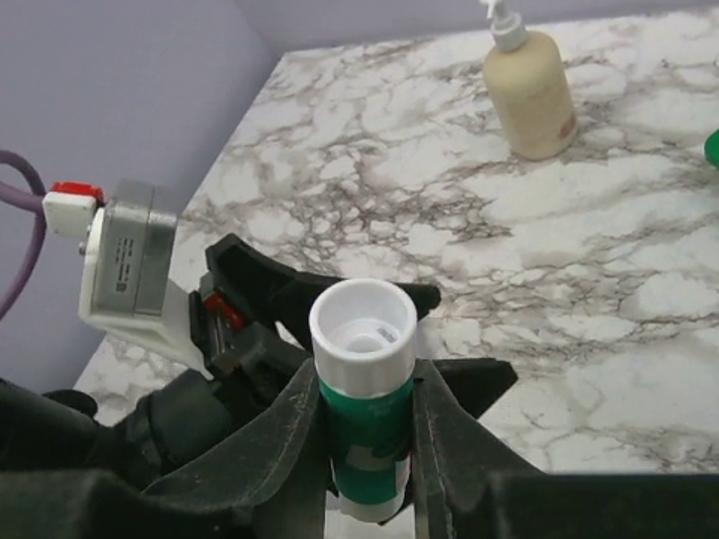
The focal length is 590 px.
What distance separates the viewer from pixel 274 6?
98.3 centimetres

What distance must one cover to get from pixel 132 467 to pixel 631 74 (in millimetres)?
642

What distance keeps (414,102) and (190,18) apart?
1.342 feet

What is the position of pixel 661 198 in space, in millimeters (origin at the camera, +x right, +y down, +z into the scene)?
(288, -68, 545)

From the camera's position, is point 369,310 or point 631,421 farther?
point 631,421

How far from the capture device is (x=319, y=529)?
4.75 inches

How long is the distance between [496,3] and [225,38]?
0.615 meters

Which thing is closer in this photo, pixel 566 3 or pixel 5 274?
pixel 566 3

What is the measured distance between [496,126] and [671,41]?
0.212m

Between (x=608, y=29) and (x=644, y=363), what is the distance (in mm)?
442

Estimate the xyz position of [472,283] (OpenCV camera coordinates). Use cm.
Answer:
(11.7, 1.5, 60.0)

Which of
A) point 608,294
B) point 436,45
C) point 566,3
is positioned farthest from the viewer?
point 436,45

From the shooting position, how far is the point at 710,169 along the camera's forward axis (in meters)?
0.536

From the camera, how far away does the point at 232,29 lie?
1.022m

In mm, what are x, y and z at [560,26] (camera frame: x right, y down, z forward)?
(259, -312, 749)

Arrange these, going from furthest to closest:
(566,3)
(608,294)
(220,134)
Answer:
(220,134) → (566,3) → (608,294)

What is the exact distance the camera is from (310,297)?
31.4 centimetres

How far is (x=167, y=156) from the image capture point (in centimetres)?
95.3

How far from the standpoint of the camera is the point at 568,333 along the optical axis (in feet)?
1.703

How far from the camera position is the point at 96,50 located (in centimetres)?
85.2

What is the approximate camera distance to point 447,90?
78.8cm

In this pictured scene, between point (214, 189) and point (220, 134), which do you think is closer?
point (214, 189)

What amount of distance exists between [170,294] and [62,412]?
0.061 meters
